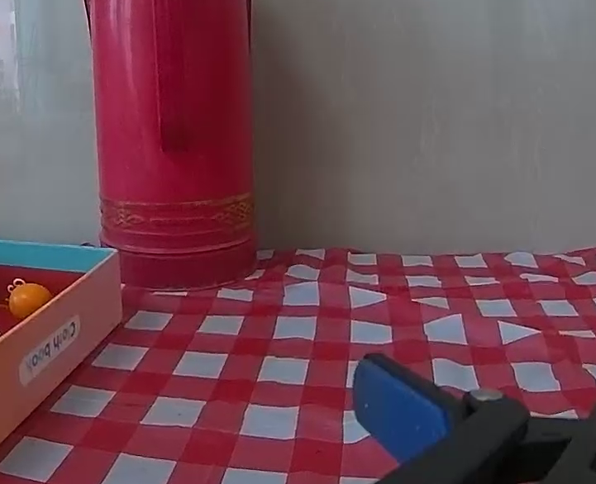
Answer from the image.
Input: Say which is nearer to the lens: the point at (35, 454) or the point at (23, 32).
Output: The point at (35, 454)
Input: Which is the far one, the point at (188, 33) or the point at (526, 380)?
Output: The point at (188, 33)
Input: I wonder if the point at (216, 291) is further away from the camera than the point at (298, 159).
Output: No
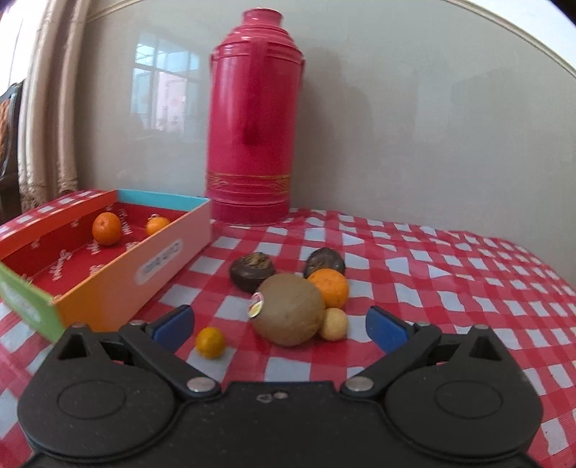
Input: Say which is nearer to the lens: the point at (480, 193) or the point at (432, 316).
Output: The point at (432, 316)
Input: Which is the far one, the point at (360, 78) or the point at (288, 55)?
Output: The point at (360, 78)
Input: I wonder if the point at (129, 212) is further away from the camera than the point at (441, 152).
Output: No
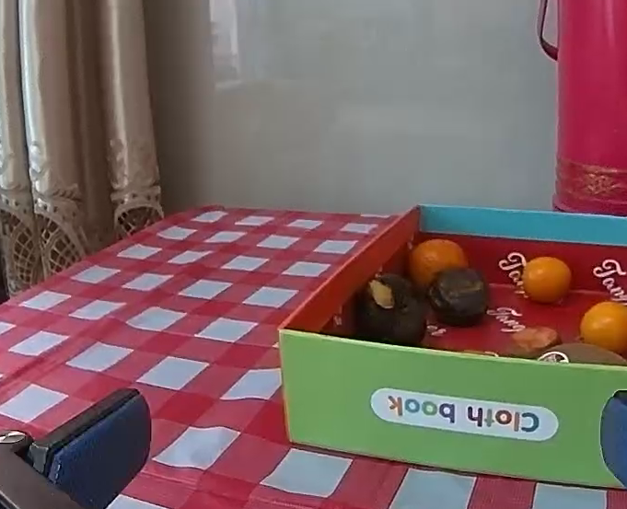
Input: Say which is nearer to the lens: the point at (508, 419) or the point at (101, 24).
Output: The point at (508, 419)
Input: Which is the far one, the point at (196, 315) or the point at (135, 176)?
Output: The point at (135, 176)
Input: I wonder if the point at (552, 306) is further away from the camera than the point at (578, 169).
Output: No
